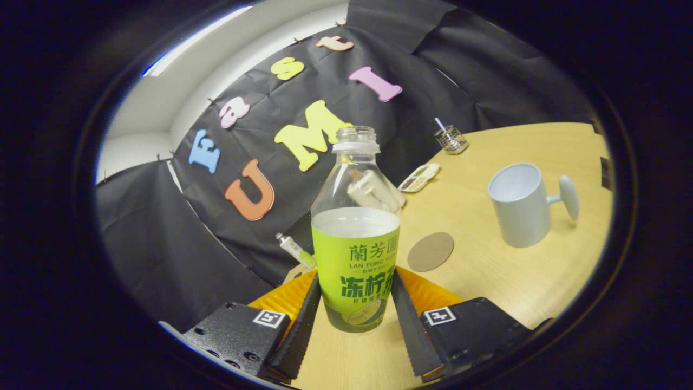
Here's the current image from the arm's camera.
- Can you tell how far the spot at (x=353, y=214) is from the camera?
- 101mm.
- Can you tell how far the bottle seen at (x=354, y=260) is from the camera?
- 99mm.
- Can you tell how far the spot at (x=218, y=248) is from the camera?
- 714mm.
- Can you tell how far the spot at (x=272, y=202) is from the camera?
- 824mm.
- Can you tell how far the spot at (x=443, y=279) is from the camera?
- 203mm.
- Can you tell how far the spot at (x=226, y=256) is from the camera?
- 721mm.
